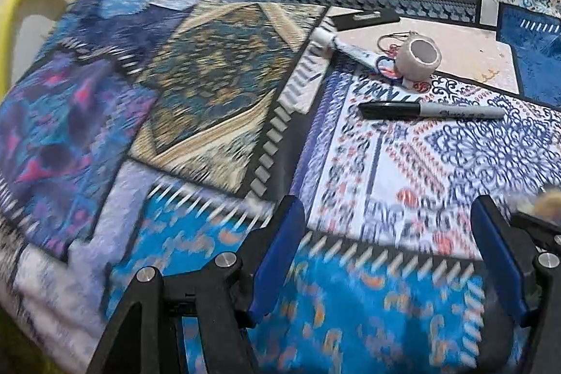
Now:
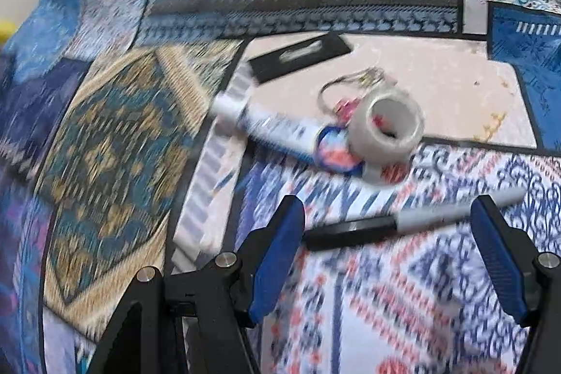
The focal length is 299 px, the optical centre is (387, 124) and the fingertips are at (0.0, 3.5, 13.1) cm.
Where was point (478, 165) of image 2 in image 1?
[475, 93]
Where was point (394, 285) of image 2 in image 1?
[414, 145]
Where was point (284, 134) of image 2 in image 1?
[357, 54]
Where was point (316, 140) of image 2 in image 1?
[376, 61]
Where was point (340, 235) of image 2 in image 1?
[385, 110]
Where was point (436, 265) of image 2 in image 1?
[442, 140]
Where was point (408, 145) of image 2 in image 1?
[432, 66]
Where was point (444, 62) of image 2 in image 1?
[460, 37]
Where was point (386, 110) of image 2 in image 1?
[420, 47]
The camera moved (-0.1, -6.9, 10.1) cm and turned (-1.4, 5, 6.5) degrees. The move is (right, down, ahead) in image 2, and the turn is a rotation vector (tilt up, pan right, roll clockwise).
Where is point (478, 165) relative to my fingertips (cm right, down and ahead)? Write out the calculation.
Same point in image 1: (475, 93)
Lens distortion: small
With the camera's turn undone = (475, 93) rotated by (1.4, -5, -6.5) degrees = (443, 78)
Shift in y = 78 − 165 = -87 px
Pixels from centre = 78 − 124 = -46 px
Depth = (focal length × move down − pixels from centre × move ahead) ÷ shift = (299 × (-6.9) − (-46) × 10.1) ÷ (-87) = (-2063.1 − (-464.6)) ÷ (-87) = -1598.5 ÷ (-87) = 18.4 cm
Right of the camera ≈ 5.8 cm
Down from the camera ≈ 2.6 cm
Offset = (right, down, depth) − fingertips = (5.8, 2.6, 18.4) − (0.0, 3.5, 13.1) = (5.8, -0.9, 5.3) cm
Is that point where the fingertips would close? no
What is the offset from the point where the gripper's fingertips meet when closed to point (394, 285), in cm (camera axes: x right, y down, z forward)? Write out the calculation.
Same point in image 1: (414, 145)
Lens distortion: too large to triangulate
Depth by eye ≈ 12.8 cm
Right of the camera ≈ 0.3 cm
Down from the camera ≈ 7.7 cm
Offset = (right, down, depth) − fingertips = (0.3, 7.7, 12.8) − (0.0, 3.5, 13.1) = (0.3, 4.2, -0.3) cm
Is that point where the fingertips would close? no
